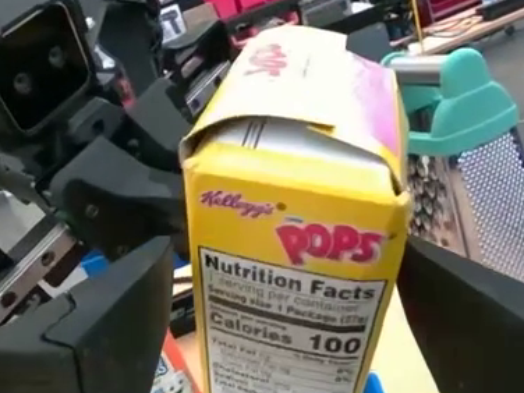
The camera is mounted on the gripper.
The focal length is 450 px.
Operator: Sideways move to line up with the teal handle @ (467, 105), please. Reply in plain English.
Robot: Close to 157 millimetres to the right.
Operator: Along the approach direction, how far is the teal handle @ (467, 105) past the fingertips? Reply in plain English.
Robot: I'd say 230 millimetres.
